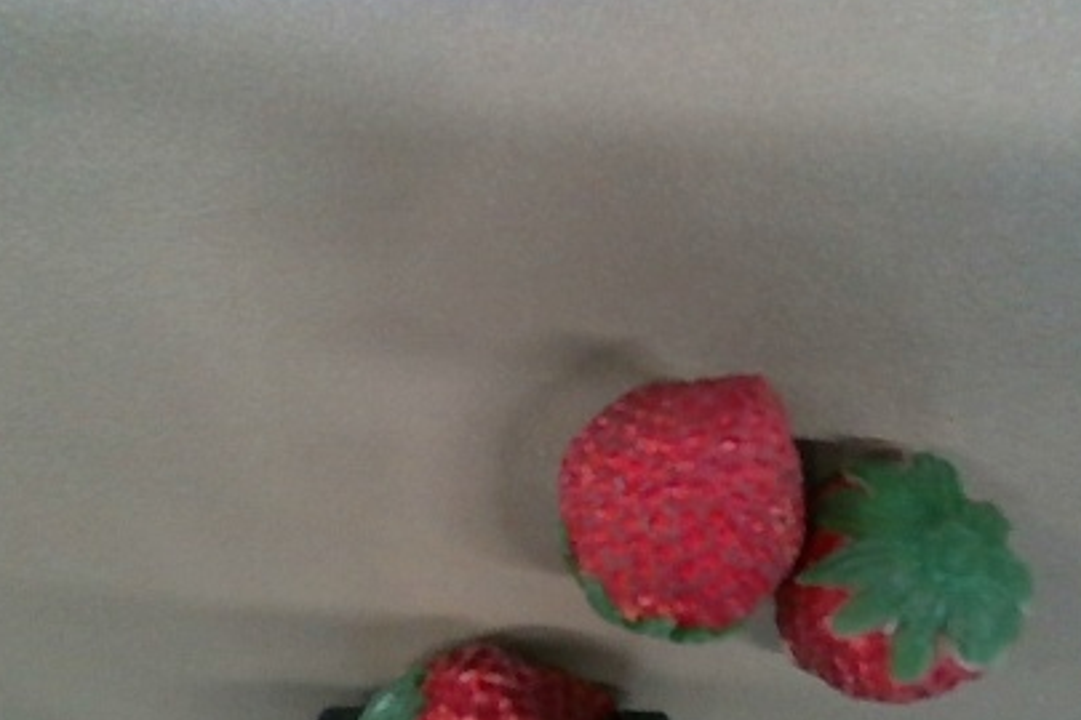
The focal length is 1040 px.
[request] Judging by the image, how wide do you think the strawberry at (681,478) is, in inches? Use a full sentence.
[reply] The breadth of the strawberry at (681,478) is about 1.1 inches.
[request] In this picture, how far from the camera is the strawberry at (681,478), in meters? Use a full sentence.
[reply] Seen from the camera, the strawberry at (681,478) lies at a depth of 0.120 meters.
